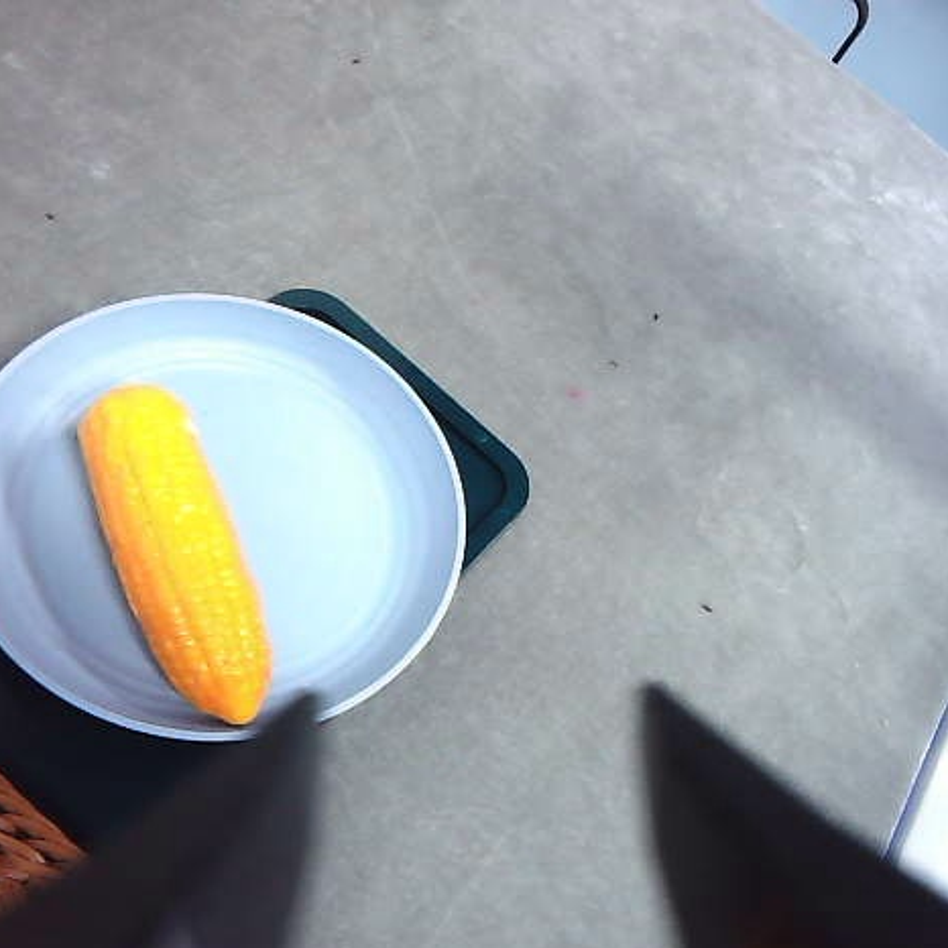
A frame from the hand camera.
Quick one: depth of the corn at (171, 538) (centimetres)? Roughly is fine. 34
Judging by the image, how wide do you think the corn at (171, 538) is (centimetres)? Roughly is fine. 4
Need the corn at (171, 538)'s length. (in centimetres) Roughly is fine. 14
